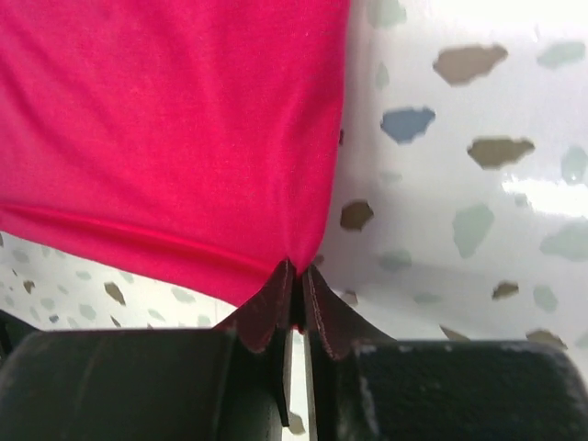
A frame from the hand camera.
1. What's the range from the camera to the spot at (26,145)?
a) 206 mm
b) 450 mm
a)
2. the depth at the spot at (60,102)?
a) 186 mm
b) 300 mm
a)
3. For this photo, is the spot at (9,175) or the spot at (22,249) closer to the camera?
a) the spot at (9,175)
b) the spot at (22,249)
a)
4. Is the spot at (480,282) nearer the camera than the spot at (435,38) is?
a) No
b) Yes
a)
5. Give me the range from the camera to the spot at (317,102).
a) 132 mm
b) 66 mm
a)
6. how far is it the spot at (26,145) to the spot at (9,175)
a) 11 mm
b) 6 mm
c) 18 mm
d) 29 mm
d)
